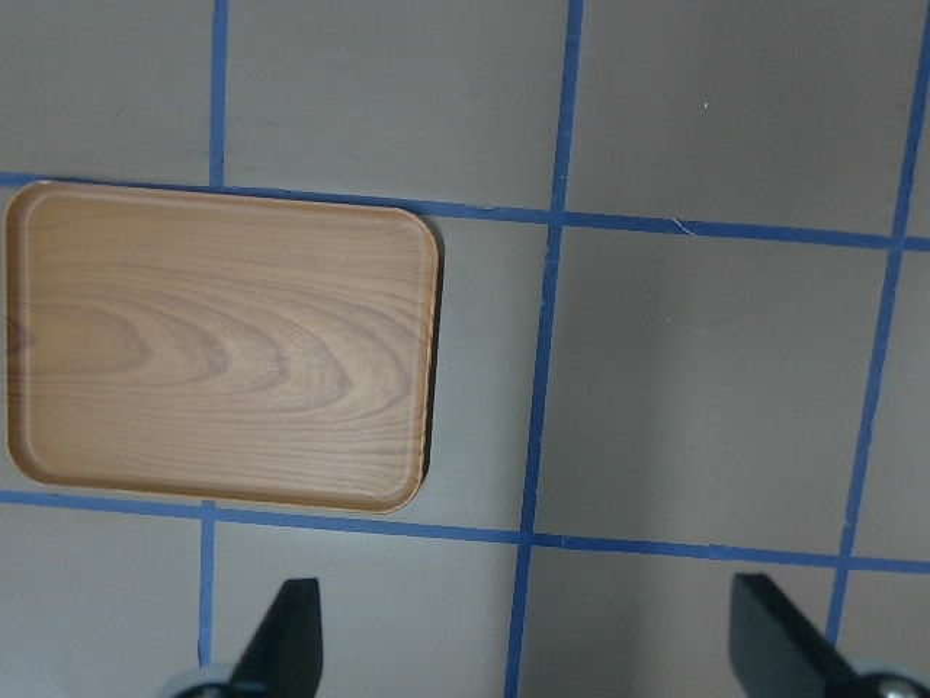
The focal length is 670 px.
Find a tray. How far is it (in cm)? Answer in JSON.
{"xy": [211, 345], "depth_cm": 49.8}
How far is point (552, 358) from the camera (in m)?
0.496
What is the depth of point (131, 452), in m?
0.510
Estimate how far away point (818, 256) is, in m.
0.483
